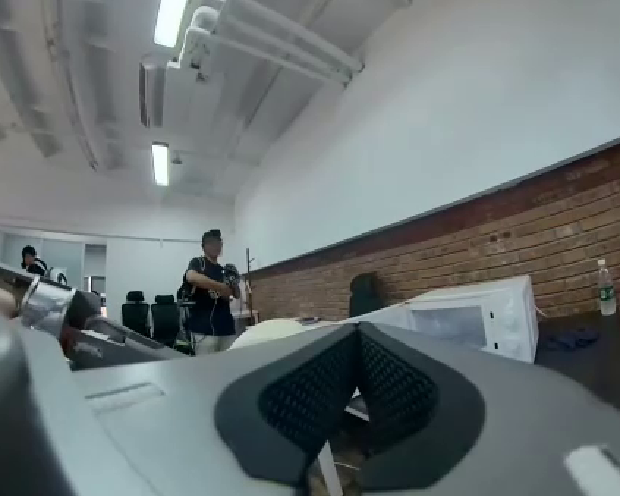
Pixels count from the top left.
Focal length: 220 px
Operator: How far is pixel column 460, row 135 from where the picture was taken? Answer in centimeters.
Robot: Looks like 86.0 centimeters.
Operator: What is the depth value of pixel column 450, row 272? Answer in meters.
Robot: Somewhere near 1.091 meters.
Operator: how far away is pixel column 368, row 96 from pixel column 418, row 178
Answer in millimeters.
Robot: roughly 858 millimeters
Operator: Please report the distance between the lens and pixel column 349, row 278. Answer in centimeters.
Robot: 186.3 centimeters.
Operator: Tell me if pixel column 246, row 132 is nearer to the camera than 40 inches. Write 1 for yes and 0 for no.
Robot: 0
